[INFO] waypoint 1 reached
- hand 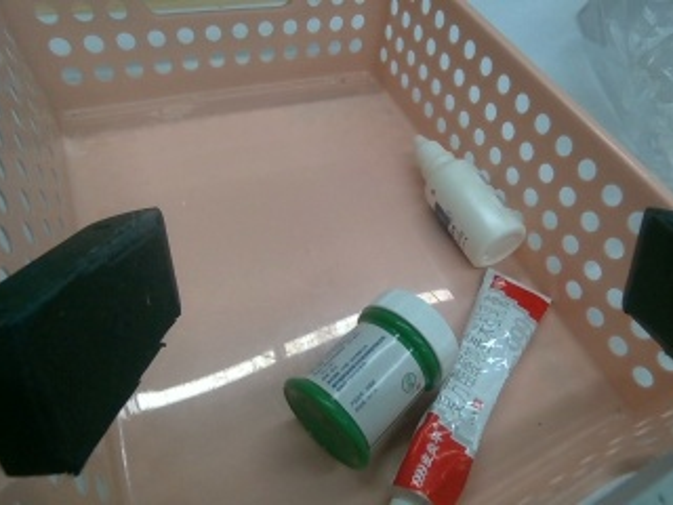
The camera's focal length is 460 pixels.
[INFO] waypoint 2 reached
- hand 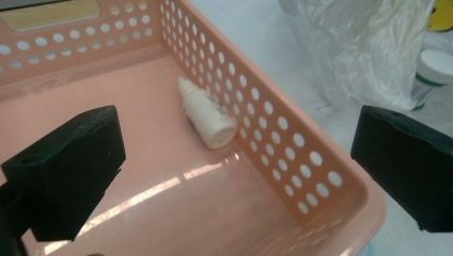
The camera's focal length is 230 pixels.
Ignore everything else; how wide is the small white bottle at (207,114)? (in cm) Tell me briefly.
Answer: About 3.1 cm.
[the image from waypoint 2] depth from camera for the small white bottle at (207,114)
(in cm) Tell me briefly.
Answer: Maybe 19.8 cm.
